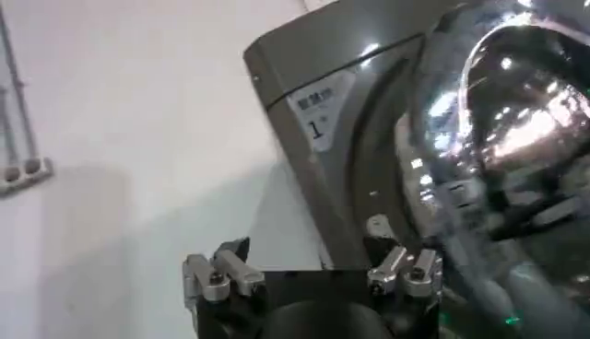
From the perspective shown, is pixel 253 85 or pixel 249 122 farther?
pixel 249 122

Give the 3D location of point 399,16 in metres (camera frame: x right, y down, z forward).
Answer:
(0.207, -0.299, 0.587)

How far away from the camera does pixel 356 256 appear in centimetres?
48.4

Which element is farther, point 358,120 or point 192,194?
point 192,194

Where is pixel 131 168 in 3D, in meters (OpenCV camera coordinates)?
(-0.707, -0.008, 1.324)

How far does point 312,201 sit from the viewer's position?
51.9cm

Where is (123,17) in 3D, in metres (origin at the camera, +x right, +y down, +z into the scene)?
(-0.834, -0.751, 1.481)

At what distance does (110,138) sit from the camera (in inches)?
53.18

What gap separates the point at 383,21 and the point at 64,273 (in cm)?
146.5

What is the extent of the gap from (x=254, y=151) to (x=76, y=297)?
0.93m

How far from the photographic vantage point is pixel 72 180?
1.31 m

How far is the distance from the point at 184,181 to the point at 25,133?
769mm

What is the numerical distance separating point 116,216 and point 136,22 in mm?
940

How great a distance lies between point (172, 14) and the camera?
4.879ft

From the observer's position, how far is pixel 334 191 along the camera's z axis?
502 mm

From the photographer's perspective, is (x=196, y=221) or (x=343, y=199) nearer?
(x=343, y=199)

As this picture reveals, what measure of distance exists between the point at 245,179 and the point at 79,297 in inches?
31.95

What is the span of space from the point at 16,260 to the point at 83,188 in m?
0.38

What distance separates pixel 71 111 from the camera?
1.38 m

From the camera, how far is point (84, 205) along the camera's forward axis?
50.70 inches

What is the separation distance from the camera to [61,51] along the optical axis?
56.61 inches
